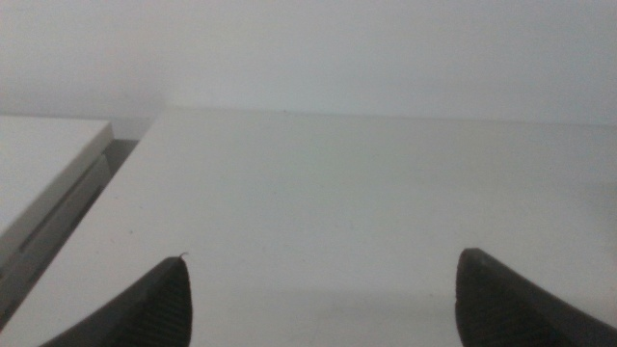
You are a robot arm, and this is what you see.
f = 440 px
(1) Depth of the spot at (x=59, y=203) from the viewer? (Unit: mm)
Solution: 471
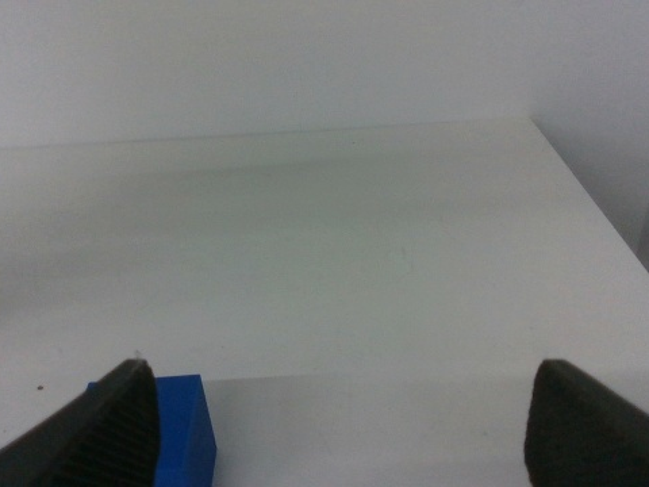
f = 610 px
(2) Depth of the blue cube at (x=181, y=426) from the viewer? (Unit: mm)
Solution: 252
